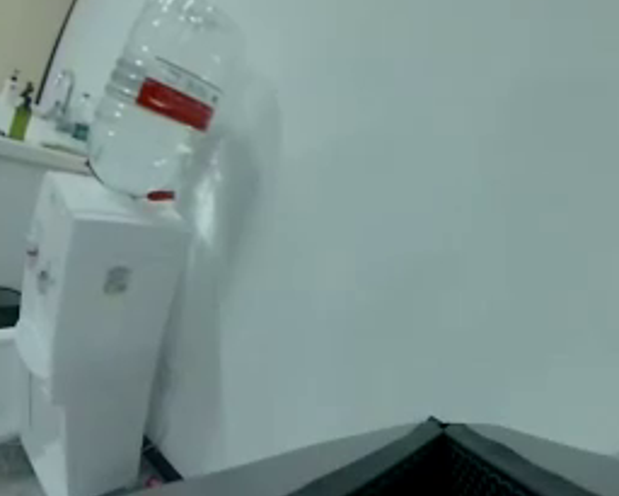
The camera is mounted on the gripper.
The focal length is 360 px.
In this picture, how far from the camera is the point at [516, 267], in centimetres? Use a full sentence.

Seen from the camera, the point at [516, 267] lies at a depth of 52cm.

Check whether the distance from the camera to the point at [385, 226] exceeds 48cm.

yes

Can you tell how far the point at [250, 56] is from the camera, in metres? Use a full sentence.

The z-distance from the camera to the point at [250, 56] is 0.92m.

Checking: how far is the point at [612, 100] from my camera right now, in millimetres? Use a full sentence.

The range from the camera to the point at [612, 100] is 431mm.

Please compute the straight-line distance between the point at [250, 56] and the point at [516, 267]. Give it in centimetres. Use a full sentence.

The point at [250, 56] and the point at [516, 267] sit about 82cm from each other.

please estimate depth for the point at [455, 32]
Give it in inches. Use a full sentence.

Measured from the camera, the point at [455, 32] is 24in away.

